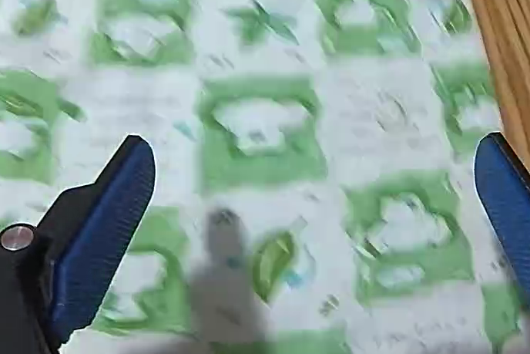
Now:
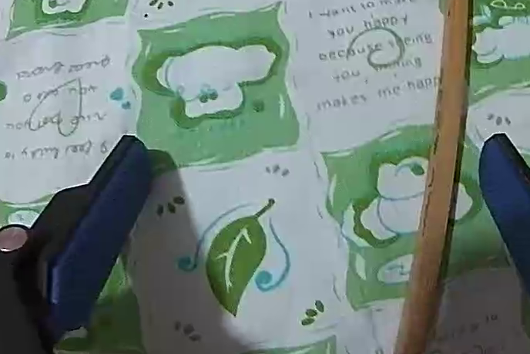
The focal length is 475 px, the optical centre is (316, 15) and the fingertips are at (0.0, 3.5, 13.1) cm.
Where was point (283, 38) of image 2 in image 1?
[316, 98]
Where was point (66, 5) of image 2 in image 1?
[136, 48]
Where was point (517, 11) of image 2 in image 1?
[491, 94]
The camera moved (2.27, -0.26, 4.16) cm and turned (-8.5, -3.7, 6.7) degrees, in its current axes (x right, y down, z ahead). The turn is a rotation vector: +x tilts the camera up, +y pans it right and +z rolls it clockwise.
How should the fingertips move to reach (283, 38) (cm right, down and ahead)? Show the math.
Match in image 1: (316, 98)
Lens distortion: small
Without the rotation = (316, 98) rotated by (8.5, 3.7, -6.7) degrees = (352, 25)
Shift in x = 352 − 283 = 69 px
Pixels from centre = 352 − 316 = 36 px
Depth = (focal length × move right − pixels from centre × move ahead) ÷ shift = (475 × 2.27 − 36 × 4.16) ÷ 69 = (1078.25 − 149.76) ÷ 69 = 928.49 ÷ 69 = 13.5 cm
Right of the camera = (x − centre x) × depth ÷ focal length = (283 − 316) × 13.5 ÷ 475 = -0.9 cm
Down from the camera = (y − centre y) × depth ÷ focal length = (38 − 15) × 13.5 ÷ 475 = 0.7 cm
From the fingertips = (right, down, depth) − fingertips = (-0.9, 0.7, 13.5) − (0.0, 3.5, 13.1) = (-0.9, -2.8, 0.4) cm
Between the fingers? no
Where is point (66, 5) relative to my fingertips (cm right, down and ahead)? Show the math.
Match in image 1: (136, 48)
Lens distortion: too large to triangulate
Depth by eye ≈ 13.7 cm
Right of the camera ≈ -8.0 cm
Down from the camera ≈ -0.3 cm
From the fingertips = (right, down, depth) − fingertips = (-8.0, -0.3, 13.7) − (0.0, 3.5, 13.1) = (-8.0, -3.8, 0.6) cm
Between the fingers? no
